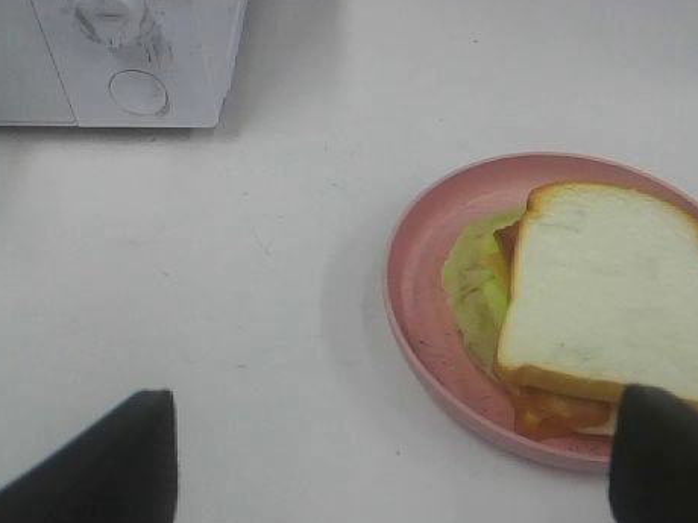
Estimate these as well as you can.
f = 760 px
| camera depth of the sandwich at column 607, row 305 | 36.8 centimeters. |
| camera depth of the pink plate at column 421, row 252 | 44.6 centimeters. |
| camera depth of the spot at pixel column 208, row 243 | 47.2 centimeters. |
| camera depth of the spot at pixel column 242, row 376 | 41.1 centimeters. |
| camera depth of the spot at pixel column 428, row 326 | 41.8 centimeters. |
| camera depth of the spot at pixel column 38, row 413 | 40.1 centimeters. |
